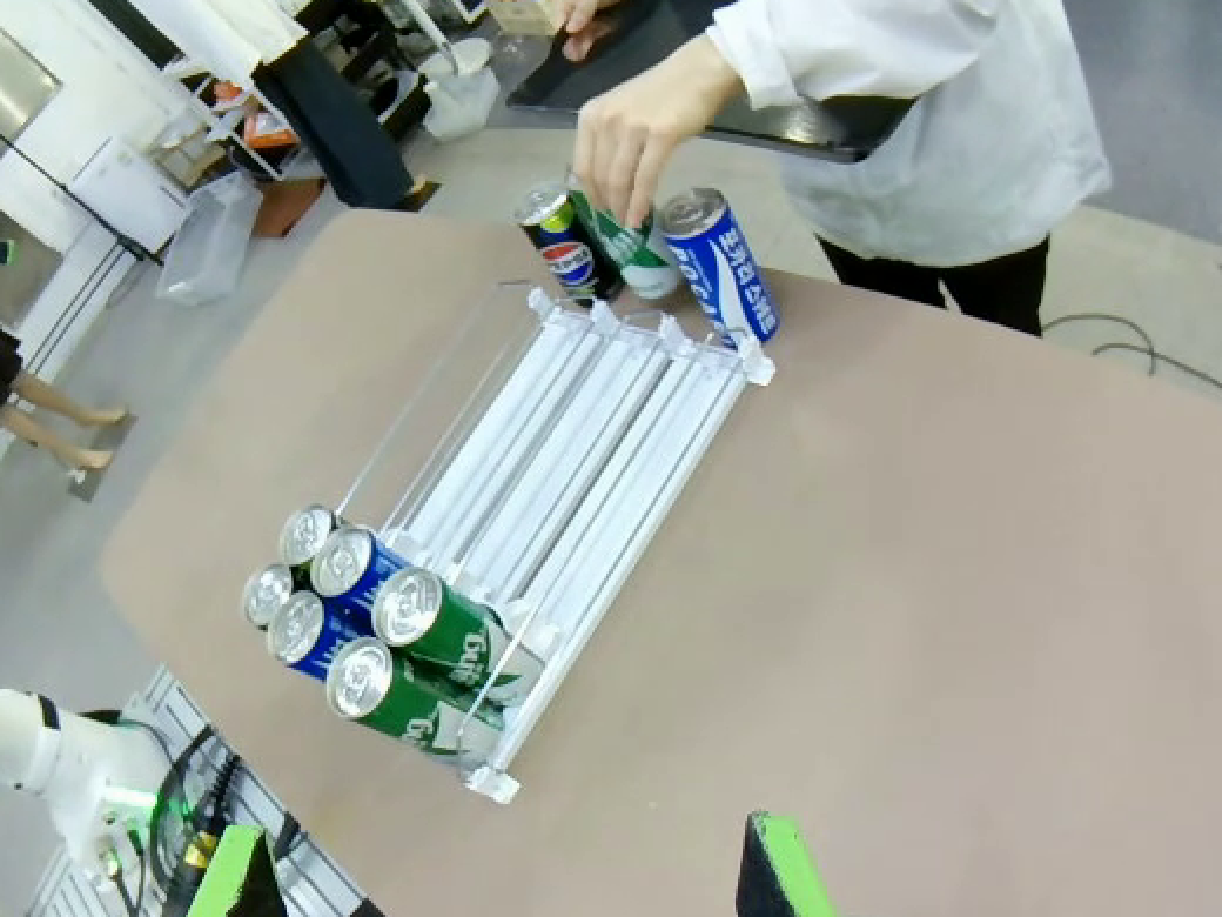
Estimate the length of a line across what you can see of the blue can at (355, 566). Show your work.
True size ≈ 5.1 cm
Endpoints: (331, 600), (377, 538)
Size in the image = √((377 - 331)² + (600 - 538)²) = 77 px
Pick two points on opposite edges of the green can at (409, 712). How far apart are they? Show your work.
True size ≈ 4.3 cm
Endpoints: (396, 738), (427, 677)
Size in the image = √((427 - 396)² + (738 - 677)²) = 68 px
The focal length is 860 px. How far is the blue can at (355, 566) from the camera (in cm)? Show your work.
Distance = focal length × true size / size in the image = 860 × 5.1 / 77 = 57.0 cm
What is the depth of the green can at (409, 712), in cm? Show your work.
Distance = focal length × true size / size in the image = 860 × 4.3 / 68 = 54.4 cm
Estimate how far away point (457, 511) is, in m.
0.718
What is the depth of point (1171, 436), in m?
0.441
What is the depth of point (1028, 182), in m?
0.646
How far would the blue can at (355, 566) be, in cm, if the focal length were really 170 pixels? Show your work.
Distance = focal length × true size / size in the image = 170 × 5.1 / 77 = 11.3 cm
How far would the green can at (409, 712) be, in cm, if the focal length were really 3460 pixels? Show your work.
Distance = focal length × true size / size in the image = 3460 × 4.3 / 68 = 218.8 cm
